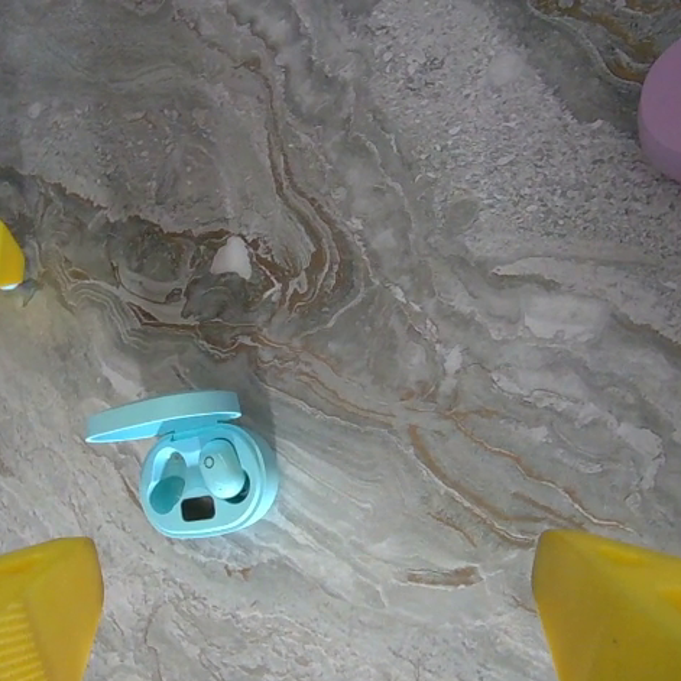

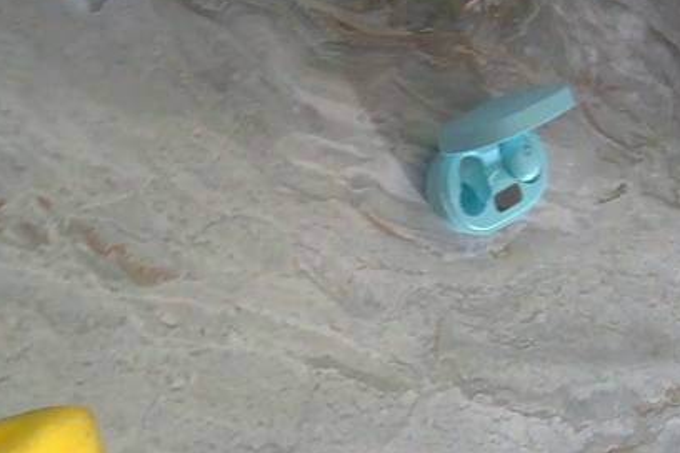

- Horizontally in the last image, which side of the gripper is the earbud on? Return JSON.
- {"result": "right"}
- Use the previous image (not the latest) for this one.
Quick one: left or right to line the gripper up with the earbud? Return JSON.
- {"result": "left"}
